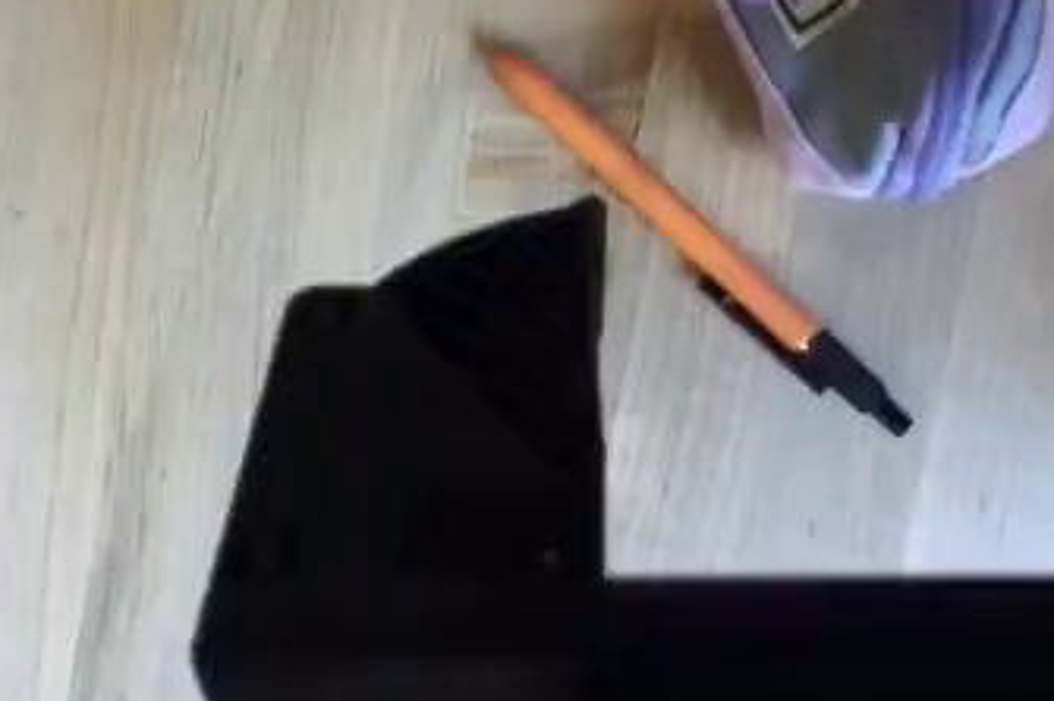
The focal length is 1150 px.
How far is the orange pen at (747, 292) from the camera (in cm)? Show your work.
True size ≈ 15.4 cm
Opposite edges: (479, 47), (899, 431)
Size in pixels = √((899 − 479)² + (431 − 47)²) = 569 px
Depth = focal length × true size ÷ size in pixels = 1150 × 15.4 ÷ 569 = 31.1 cm
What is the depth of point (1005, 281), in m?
0.30
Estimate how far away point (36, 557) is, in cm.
34.6
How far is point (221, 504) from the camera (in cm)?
33.7
